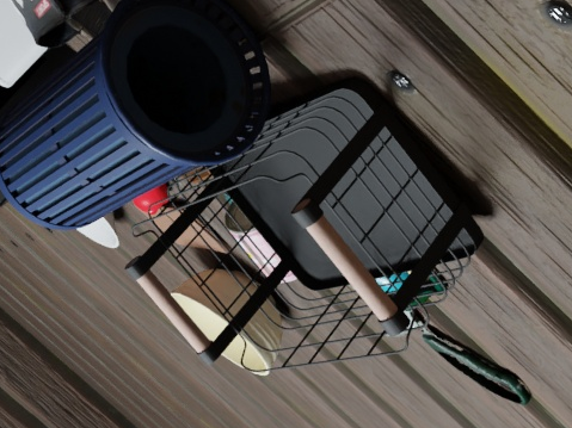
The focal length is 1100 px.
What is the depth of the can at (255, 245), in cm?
103.2
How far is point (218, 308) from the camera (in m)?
1.284
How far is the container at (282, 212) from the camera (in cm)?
83.5
